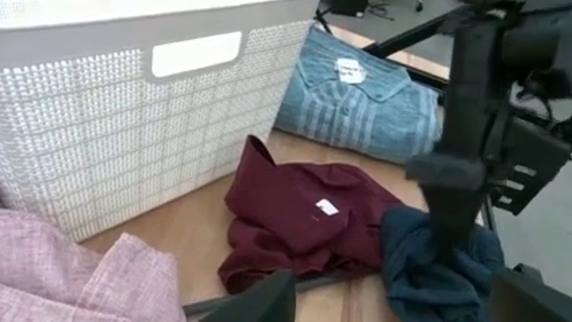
[request] How far do I need to slide sideways to line up with the pink cloth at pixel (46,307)?
A) left 7.9 in
B) right 7.9 in
[reply] A)
[request] What distance along the pointing axis separates the jaws from the pink cloth?
A) 2.0 in
B) 3.3 in
C) 8.5 in
D) 5.3 in
[reply] D)
